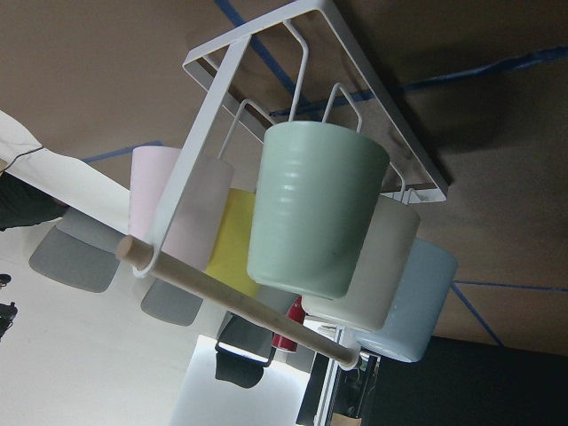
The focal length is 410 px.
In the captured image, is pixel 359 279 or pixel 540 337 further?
pixel 540 337

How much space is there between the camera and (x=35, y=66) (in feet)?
1.321

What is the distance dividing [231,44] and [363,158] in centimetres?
13.5

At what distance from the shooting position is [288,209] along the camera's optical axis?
0.209 meters

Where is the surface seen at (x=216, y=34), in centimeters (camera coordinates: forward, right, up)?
(29.5, -4.9, 13.0)

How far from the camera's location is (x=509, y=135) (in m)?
0.304

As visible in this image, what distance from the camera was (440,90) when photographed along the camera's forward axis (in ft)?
0.927

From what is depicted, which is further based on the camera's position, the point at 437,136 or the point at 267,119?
the point at 267,119

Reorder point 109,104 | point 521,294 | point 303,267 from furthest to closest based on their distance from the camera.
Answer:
point 521,294, point 109,104, point 303,267

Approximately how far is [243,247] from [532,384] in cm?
80.3

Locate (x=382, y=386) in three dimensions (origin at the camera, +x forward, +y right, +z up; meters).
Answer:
(1.085, 0.256, -0.450)

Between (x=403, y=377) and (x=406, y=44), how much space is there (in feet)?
3.201

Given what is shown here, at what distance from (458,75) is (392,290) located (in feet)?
0.480

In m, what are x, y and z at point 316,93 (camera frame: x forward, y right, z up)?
(0.323, 0.025, 0.095)

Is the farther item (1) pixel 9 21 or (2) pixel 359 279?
(1) pixel 9 21

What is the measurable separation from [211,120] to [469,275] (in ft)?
1.534

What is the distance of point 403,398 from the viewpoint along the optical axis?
1.027m

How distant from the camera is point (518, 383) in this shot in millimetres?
852

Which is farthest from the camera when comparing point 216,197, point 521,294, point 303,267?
point 521,294

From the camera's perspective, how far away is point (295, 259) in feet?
0.672

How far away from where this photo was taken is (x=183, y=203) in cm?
27.9

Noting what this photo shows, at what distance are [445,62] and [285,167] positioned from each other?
0.134m

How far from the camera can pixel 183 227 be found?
0.281 meters
